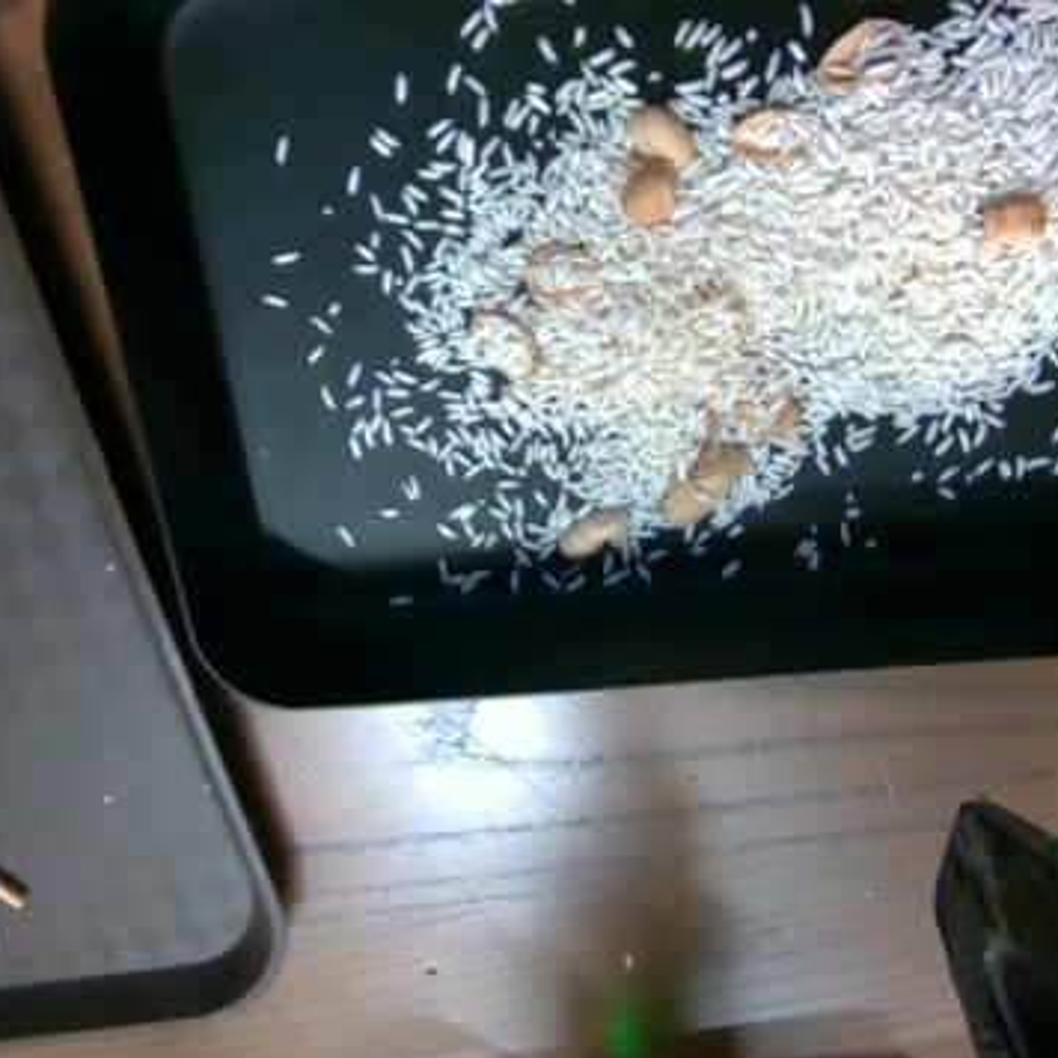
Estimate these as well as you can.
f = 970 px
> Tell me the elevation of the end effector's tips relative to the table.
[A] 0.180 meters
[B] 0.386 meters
A
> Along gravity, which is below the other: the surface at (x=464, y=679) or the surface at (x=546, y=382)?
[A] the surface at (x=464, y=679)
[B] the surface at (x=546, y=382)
B
